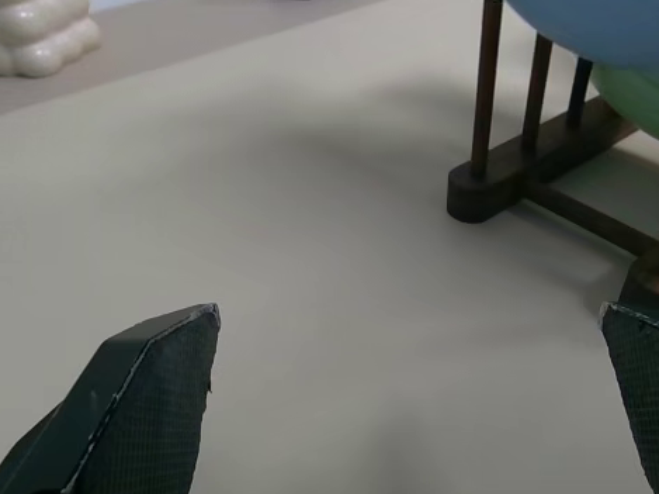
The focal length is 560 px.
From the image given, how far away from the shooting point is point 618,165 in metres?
0.287

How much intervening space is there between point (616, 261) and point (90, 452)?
0.223 meters

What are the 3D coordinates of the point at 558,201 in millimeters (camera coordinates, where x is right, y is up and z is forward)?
(102, 20, 244)

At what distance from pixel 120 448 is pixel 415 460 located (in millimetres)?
110

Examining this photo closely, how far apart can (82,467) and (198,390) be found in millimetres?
34

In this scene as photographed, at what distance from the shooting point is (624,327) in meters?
0.092

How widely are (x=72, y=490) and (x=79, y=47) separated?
51.5cm

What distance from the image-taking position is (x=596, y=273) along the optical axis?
0.222m

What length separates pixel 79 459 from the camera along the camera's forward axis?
58 millimetres

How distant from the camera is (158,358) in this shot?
76 mm

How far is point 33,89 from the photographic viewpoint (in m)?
0.448

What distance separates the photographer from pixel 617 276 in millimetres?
220

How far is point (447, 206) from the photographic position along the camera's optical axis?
0.264 m

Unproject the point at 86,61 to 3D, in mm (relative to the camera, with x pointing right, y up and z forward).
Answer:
(-207, 158, 491)

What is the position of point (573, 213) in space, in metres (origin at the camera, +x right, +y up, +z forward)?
(0.107, 0.015, 0.238)

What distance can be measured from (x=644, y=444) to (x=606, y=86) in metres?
0.215

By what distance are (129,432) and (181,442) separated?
0.057 feet

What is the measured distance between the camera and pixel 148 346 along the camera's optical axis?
0.074 m
